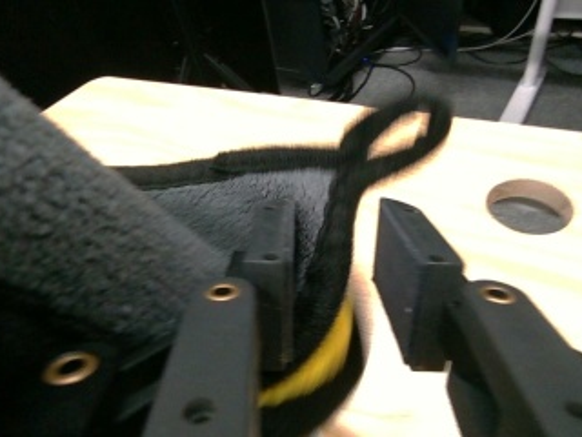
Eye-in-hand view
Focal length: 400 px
Input: Camera-wise, the spot at pixel column 44, row 33 or the spot at pixel column 459, row 106, which is closer? Reply in plain English.
Output: Closer: the spot at pixel column 44, row 33
Input: I'd like to know the distance between the spot at pixel column 410, row 237 and the spot at pixel column 339, row 295. Reply in plain English.
Output: ~1.0 inches
Input: What's the depth of the spot at pixel column 479, row 122 in this frame? Reply in plain English.
Output: Maybe 12.2 inches.
